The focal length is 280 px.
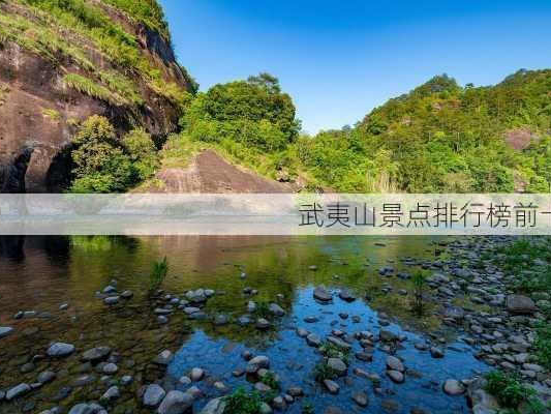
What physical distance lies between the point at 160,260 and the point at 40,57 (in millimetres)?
30080

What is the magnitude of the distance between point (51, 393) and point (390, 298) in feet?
21.4

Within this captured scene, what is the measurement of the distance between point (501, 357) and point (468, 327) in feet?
3.66

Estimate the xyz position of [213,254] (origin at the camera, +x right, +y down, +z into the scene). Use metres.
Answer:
(-2.61, 1.97, 11.91)

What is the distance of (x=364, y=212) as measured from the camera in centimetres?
3602

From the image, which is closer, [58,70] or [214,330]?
[214,330]

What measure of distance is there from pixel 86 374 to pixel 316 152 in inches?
1852

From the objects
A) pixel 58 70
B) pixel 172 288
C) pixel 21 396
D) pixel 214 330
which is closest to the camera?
pixel 21 396

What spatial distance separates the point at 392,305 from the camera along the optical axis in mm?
6457

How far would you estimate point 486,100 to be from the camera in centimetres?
7875

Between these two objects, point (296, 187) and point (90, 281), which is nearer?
point (90, 281)

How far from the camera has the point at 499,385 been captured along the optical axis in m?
3.20

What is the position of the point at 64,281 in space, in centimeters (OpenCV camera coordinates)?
(-569, 199, 767)

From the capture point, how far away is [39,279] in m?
7.71

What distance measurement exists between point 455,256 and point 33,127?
110 ft

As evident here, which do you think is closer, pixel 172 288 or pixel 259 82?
pixel 172 288

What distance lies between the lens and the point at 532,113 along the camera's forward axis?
72250 millimetres

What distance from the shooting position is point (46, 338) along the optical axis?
4582mm

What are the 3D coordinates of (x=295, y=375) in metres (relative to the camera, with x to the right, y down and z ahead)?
(0.27, 2.30, 3.87)

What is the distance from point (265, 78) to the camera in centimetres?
5279

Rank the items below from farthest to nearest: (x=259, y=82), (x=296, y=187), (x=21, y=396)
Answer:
(x=259, y=82), (x=296, y=187), (x=21, y=396)

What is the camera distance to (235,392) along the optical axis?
310 cm

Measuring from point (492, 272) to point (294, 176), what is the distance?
34.5m
